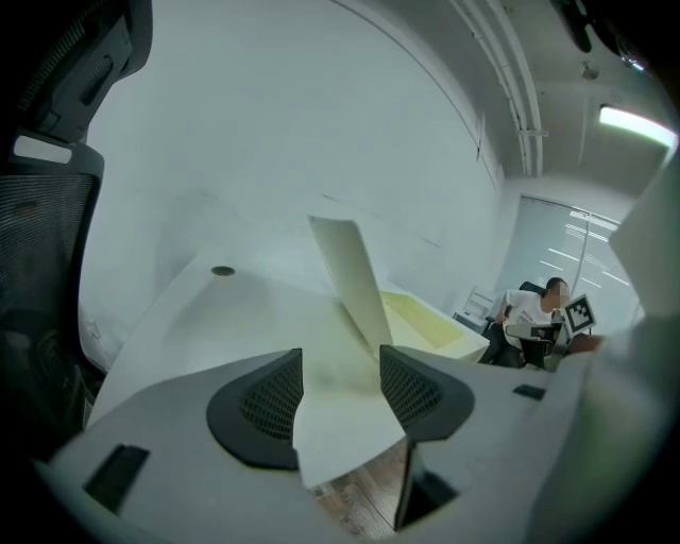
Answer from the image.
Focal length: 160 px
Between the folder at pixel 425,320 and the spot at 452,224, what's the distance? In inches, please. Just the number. 41.2
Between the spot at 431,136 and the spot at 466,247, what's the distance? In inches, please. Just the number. 43.9
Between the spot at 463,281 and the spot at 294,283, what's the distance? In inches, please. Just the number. 75.1
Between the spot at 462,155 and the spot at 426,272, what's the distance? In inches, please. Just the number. 38.6
